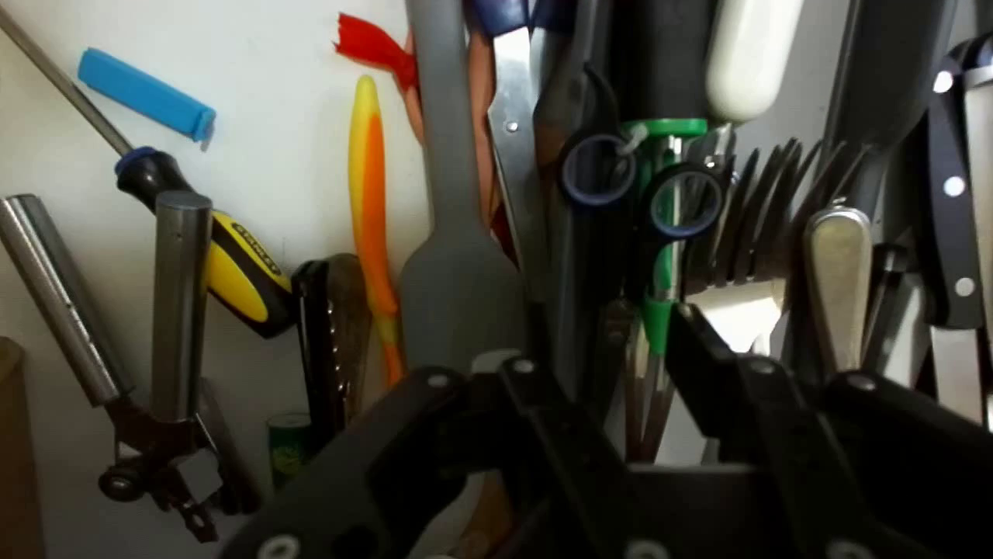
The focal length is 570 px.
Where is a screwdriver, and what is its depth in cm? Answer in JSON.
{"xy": [246, 278], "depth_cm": 23.4}
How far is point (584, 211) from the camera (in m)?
0.202
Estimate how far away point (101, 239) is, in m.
0.260
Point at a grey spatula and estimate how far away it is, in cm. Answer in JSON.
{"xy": [460, 278], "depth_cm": 24.1}
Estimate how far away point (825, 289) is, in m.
0.227
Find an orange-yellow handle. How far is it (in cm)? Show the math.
Position in the image: (367, 152)
Endpoints: (359, 79), (381, 342)
Apparent span = √((381 - 359)² + (342 - 79)²) = 264 px
Actual span ≈ 11.3 cm
Depth = focal length × actual span / apparent span = 570 × 11.3 / 264 = 24.4 cm
